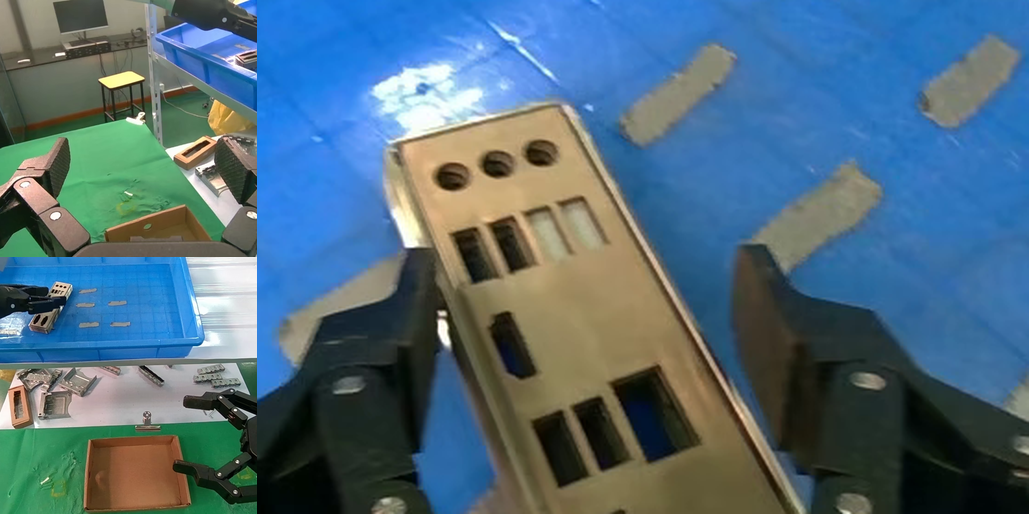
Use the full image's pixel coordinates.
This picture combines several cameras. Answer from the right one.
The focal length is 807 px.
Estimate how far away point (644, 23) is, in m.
0.224
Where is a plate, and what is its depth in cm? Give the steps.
Position in the image: (579, 368)
Edges: (482, 428), (699, 330)
Span in pixels = √((699 − 482)² + (428 − 330)²) = 238 px
Actual span ≈ 4.6 cm
Distance from the camera = focal length × actual span ÷ span in pixels = 807 × 4.6 ÷ 238 = 15.6 cm
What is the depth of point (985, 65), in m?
0.222
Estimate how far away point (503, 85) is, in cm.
20.7
